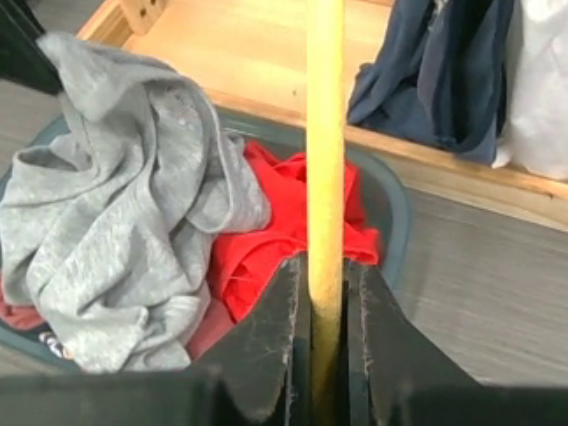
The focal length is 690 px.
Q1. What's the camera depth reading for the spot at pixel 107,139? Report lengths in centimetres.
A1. 48.1 centimetres.

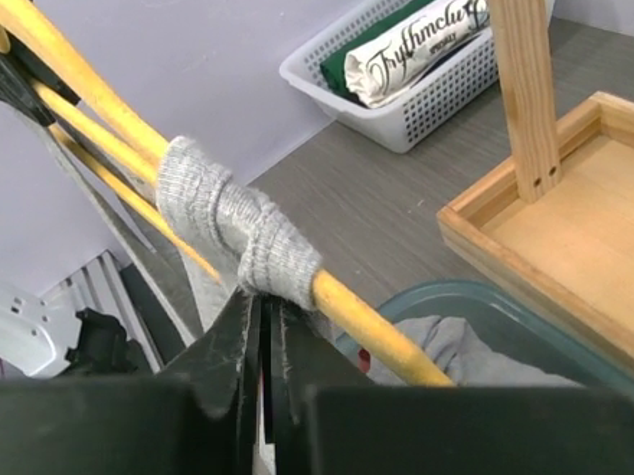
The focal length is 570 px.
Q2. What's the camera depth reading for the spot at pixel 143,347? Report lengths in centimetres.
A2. 70.6 centimetres.

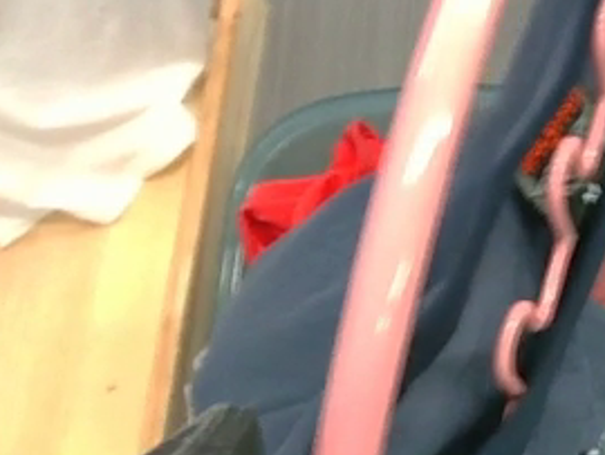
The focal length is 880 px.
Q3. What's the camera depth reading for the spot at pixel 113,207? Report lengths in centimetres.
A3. 71.3 centimetres.

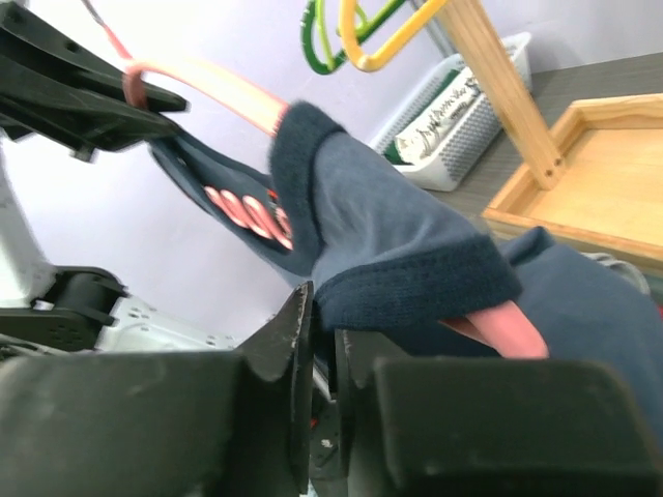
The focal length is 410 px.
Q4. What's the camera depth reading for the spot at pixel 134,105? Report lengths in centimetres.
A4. 29.0 centimetres.

